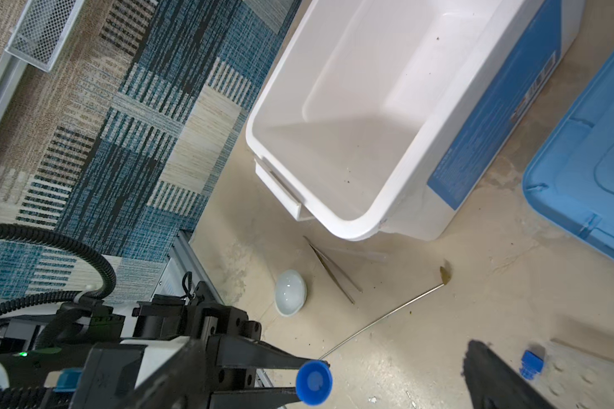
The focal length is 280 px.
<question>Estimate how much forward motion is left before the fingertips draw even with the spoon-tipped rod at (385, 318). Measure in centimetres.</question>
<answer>19.2</answer>
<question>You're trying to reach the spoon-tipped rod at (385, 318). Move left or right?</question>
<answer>right</answer>
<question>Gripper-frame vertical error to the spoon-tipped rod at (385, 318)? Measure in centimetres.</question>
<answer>19.5 down</answer>
